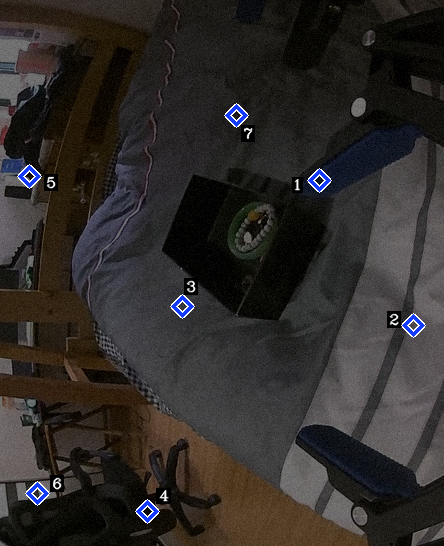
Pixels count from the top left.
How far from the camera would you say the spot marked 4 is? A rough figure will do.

Roughly 920 millimeters.

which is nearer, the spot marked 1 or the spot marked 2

The spot marked 1.

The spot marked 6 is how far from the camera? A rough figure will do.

Roughly 1412 millimeters.

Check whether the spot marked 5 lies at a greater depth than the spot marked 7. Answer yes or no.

Yes.

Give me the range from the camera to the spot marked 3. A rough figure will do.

Roughly 391 millimeters.

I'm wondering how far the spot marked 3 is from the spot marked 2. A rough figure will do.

Roughly 291 millimeters.

